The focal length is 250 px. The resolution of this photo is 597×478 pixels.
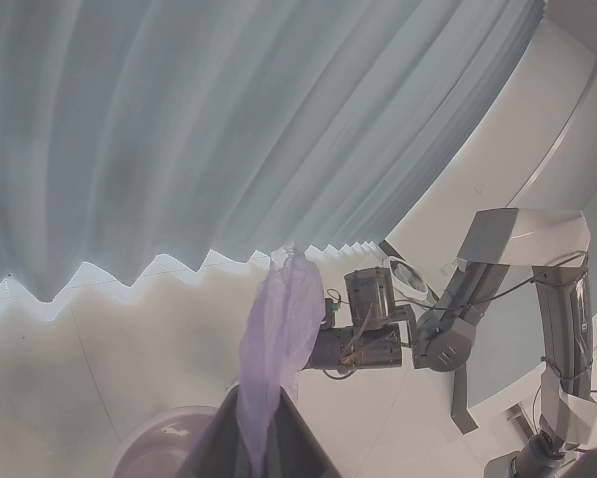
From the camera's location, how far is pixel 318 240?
1218 millimetres

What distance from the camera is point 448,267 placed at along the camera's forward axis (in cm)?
191.4

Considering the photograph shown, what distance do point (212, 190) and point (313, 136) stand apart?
30.8 centimetres

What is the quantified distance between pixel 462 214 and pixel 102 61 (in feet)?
7.293

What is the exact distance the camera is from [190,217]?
607 millimetres

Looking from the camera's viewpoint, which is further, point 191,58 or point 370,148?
point 370,148

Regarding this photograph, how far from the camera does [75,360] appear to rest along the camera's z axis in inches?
13.03

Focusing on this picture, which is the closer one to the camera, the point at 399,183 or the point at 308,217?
the point at 308,217

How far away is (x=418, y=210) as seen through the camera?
77.74 inches

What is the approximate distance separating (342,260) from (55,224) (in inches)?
53.95

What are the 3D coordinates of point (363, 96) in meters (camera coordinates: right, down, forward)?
(0.191, -0.395, 0.640)

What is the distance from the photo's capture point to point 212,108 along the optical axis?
0.452 m

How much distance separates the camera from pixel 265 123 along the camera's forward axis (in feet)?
1.681

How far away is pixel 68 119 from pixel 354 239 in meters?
1.504

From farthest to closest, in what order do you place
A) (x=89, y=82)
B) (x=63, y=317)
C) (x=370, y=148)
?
(x=370, y=148) > (x=63, y=317) > (x=89, y=82)

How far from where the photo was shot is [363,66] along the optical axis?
55.7 centimetres

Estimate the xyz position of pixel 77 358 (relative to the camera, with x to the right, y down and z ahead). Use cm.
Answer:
(-44.5, 24.3, 33.7)

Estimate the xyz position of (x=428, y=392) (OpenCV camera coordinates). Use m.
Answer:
(0.653, 0.704, 0.998)

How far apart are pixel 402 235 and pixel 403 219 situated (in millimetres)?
138

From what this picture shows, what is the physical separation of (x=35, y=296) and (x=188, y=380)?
0.403 metres

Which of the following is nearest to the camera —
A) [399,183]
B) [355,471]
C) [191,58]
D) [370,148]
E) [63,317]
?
[191,58]

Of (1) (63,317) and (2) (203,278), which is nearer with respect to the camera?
(1) (63,317)

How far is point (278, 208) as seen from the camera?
2.632 ft
